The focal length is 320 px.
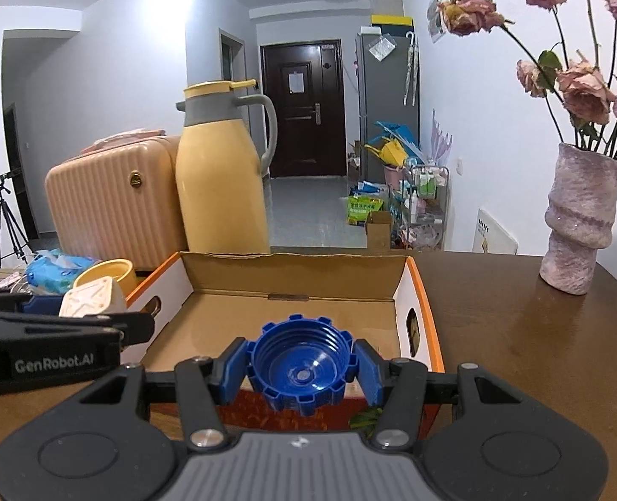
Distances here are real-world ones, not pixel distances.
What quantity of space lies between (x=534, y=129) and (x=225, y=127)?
97.8cm

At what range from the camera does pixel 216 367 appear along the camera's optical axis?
0.328 feet

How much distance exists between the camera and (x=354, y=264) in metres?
0.408

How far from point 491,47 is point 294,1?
3672 millimetres

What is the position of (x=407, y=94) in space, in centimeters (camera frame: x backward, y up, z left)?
(-256.3, 144.5, -91.1)

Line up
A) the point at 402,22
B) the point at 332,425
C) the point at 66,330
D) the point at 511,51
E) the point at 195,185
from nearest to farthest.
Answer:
the point at 66,330 < the point at 332,425 < the point at 195,185 < the point at 511,51 < the point at 402,22

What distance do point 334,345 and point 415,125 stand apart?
9.766 ft

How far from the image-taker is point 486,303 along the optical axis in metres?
0.407

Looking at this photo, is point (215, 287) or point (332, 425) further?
point (215, 287)

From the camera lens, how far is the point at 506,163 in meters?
1.051

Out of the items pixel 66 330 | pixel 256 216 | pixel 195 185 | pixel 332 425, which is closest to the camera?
pixel 66 330

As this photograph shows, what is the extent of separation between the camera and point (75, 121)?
99.83 inches

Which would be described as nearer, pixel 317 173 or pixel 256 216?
pixel 256 216

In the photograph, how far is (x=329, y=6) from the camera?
3429 mm

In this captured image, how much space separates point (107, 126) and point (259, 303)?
125.01 inches

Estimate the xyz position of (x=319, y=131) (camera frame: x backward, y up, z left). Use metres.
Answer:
(-4.433, 1.753, -0.164)

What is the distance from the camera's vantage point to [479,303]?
1.338ft

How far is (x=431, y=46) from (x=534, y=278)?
223.1cm

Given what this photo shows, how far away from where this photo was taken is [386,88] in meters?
2.576

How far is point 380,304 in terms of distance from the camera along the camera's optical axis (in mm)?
419

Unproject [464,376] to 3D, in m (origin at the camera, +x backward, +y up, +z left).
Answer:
(-0.078, -0.036, -0.046)

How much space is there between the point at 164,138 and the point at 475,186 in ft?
4.687
